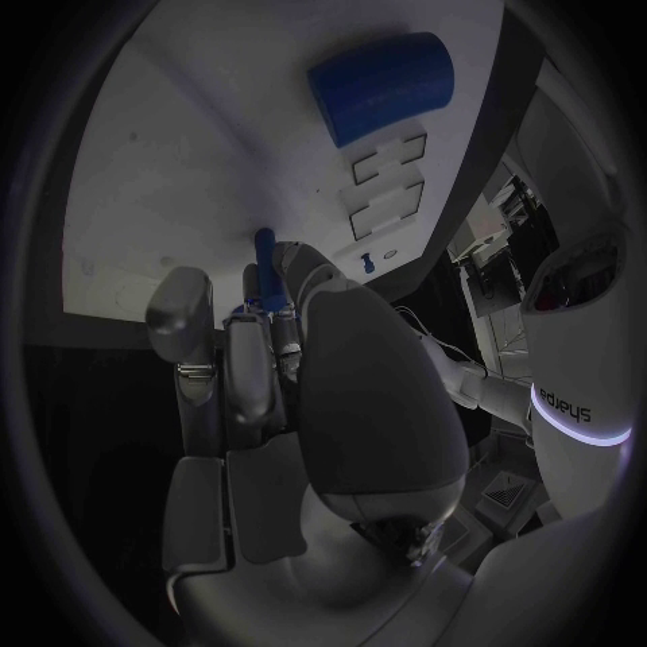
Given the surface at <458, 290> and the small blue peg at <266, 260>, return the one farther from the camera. the surface at <458, 290>
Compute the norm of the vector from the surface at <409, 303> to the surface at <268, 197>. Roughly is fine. 1.23 m
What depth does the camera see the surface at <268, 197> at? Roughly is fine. 0.10 m
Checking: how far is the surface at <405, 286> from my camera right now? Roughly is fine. 0.52 m
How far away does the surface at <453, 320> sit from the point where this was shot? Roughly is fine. 1.00 m
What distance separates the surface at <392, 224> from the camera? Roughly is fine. 0.19 m
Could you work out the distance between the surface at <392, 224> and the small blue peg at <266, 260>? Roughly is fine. 0.15 m
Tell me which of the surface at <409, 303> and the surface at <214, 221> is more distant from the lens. the surface at <409, 303>
